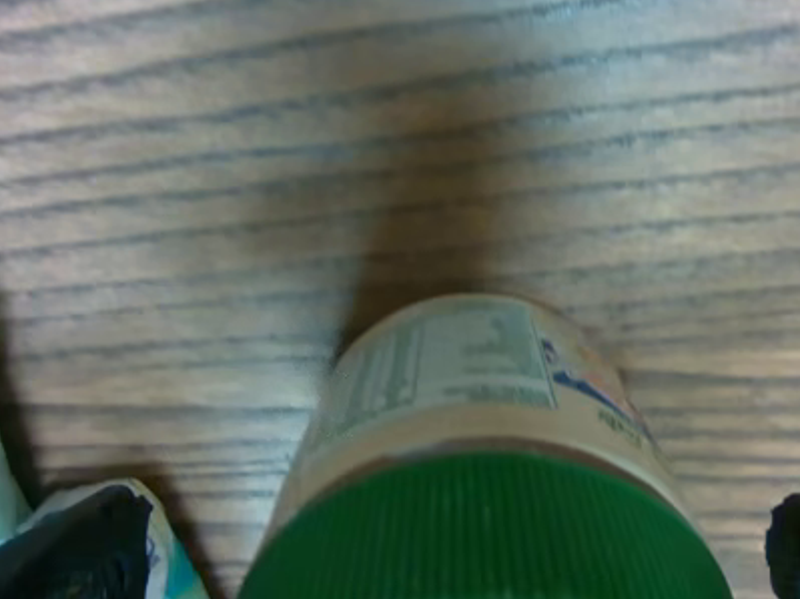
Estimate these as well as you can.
Input: Quick one: fingertip distance to the green-lidded jar in mm?
Output: 29 mm
